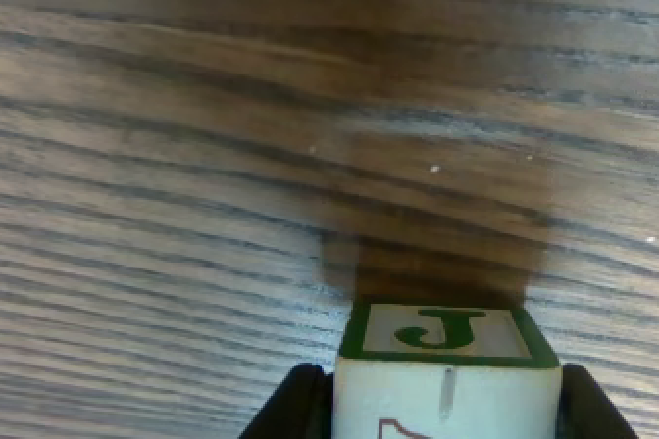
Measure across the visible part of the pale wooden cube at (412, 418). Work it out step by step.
True size ~ 2.9 cm
Endpoints: (335, 415), (554, 424)
Size in the image = sqrt((554 - 335)**2 + (424 - 415)**2) = 219 px
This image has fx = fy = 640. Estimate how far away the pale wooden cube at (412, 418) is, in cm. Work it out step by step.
Depth = focal length * true size / size in the image = 640 * 2.9 / 219 = 8.5 cm
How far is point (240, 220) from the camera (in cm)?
10.4
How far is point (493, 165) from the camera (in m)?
0.099
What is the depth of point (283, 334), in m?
0.114
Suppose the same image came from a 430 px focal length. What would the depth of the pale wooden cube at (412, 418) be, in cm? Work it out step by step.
Depth = focal length * true size / size in the image = 430 * 2.9 / 219 = 5.7 cm
